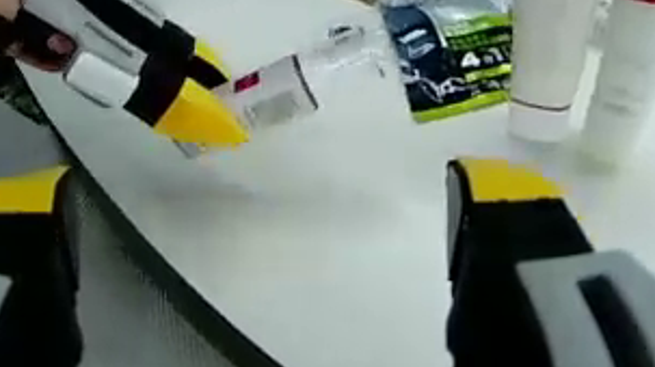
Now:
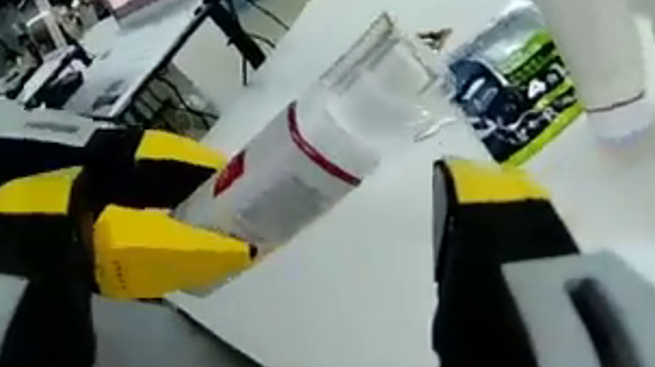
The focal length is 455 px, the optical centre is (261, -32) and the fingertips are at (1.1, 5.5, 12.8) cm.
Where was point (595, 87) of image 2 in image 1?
[531, 79]
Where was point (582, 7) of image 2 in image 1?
out of view
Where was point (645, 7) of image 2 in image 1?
[603, 37]
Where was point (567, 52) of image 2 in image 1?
[522, 33]
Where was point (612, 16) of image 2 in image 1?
[575, 22]
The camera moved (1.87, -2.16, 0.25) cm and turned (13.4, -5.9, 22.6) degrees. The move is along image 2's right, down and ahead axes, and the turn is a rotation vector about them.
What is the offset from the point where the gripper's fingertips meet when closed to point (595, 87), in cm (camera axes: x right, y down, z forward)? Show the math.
Match in image 1: (531, 79)
Lens distortion: too large to triangulate
Depth by eye ≈ 18.4 cm
Right of the camera ≈ 17.4 cm
Down from the camera ≈ 6.2 cm
From the fingertips = (right, down, depth) - fingertips = (17.4, 6.2, 18.4) - (1.1, 5.5, 12.8) = (16.3, 0.7, 5.6) cm
Is that point where the fingertips would close? no
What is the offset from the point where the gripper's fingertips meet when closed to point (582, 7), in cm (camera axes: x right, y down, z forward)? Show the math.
Match in image 1: out of view, so can't triangulate
Depth by eye ≈ 17.0 cm
Right of the camera ≈ 14.7 cm
Down from the camera ≈ 1.8 cm
From the fingertips = (right, down, depth) - fingertips = (14.7, 1.8, 17.0) - (1.1, 5.5, 12.8) = (13.6, -3.7, 4.2) cm
Is that point where the fingertips would close? no
